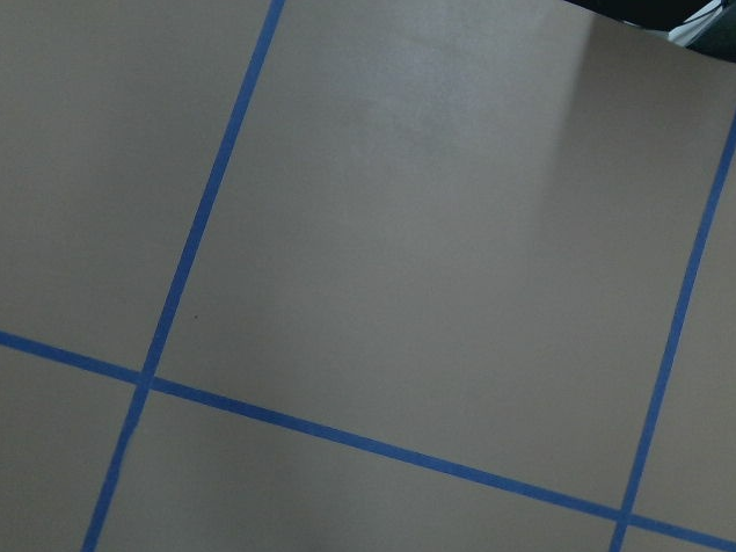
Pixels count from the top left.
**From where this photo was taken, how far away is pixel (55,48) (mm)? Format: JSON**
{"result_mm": 406}

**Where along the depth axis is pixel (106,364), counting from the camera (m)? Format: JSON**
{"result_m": 0.403}

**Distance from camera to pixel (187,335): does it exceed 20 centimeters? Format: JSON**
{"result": true}

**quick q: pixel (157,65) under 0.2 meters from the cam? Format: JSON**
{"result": false}

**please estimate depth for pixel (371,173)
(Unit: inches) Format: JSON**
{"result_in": 16.9}

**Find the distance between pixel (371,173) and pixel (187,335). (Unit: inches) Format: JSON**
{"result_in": 7.5}

